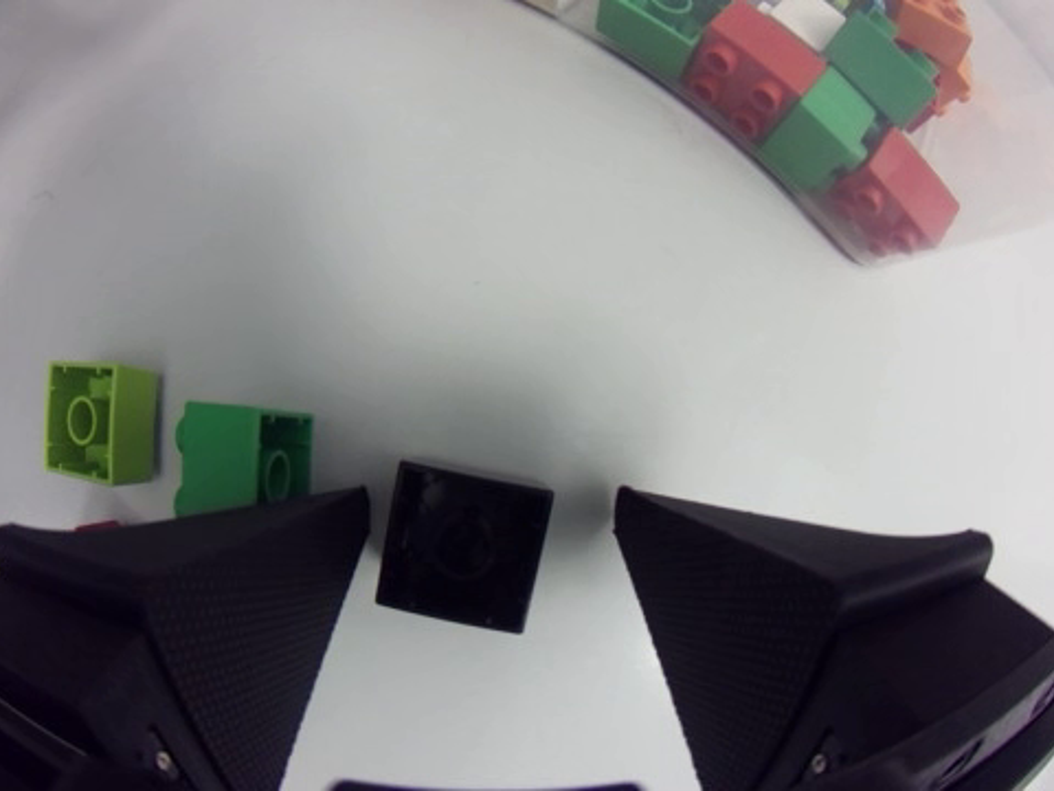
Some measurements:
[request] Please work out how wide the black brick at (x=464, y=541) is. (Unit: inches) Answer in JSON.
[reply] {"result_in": 1.2}
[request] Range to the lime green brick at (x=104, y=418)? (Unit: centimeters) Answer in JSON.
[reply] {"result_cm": 10.4}
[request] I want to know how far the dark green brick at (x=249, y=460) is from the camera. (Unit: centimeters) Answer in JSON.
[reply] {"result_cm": 8.9}
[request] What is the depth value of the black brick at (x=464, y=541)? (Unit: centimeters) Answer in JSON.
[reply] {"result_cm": 9.7}
